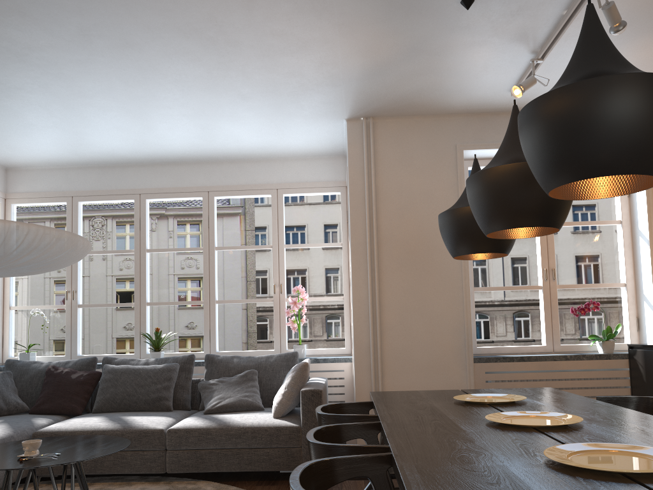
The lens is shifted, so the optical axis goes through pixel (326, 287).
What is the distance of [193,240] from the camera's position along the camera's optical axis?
61394 millimetres

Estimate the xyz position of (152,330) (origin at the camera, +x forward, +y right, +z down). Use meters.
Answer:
(60.88, -18.76, 4.68)

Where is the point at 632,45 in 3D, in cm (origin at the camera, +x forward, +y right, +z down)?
(355, 193, -152)

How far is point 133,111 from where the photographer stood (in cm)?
438

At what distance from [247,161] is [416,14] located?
9.26ft

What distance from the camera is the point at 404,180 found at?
4598mm

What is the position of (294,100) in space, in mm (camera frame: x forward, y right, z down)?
(4244, -242, -1406)

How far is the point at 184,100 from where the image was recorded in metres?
4.19

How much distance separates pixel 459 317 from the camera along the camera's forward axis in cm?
450

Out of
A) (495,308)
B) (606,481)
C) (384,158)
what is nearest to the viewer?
(606,481)

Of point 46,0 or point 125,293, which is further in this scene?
point 125,293

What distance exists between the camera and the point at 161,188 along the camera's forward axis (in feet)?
18.5

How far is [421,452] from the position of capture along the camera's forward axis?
169cm

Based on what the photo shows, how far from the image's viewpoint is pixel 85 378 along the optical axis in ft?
15.6

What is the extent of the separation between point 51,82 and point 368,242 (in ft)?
8.30

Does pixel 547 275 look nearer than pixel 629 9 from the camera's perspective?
No

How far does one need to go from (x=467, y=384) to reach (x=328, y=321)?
180 ft

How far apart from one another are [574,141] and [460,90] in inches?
117

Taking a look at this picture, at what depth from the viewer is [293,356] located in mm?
4877

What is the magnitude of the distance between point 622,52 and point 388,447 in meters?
3.20

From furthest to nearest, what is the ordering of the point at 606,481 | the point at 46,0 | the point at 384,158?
the point at 384,158, the point at 46,0, the point at 606,481

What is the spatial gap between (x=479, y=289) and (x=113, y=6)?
11.0ft
